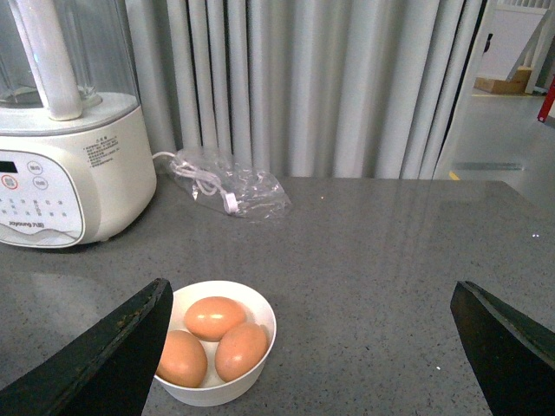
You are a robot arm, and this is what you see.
What is the depth value of the spot at pixel (450, 44) in cm? Round it.

About 56cm.

Between the spot at pixel (368, 88) and the spot at pixel (52, 184), what's closest to the camera?

The spot at pixel (52, 184).

Distance of the spot at pixel (288, 79) from the lens in cm? Round it.

About 62cm.

i need the depth for the spot at pixel (427, 341)
Report lengths in cm. Round it.

About 35cm.

Looking at this photo, what's the depth of the spot at pixel (68, 240) in cm? Round it.

About 44cm.

Tell me the distance from the viewpoint to the spot at pixel (124, 209). Report lengths in cm. Round it.

About 47cm.

Estimate the distance that separates the spot at pixel (427, 341) and the spot at pixel (288, 79). Report lengths in cm. Round it.

About 48cm.

Measure how far the spot at pixel (450, 44) and the spot at pixel (68, 240) are from each other. Report lengths in cm. Round it.

About 64cm.

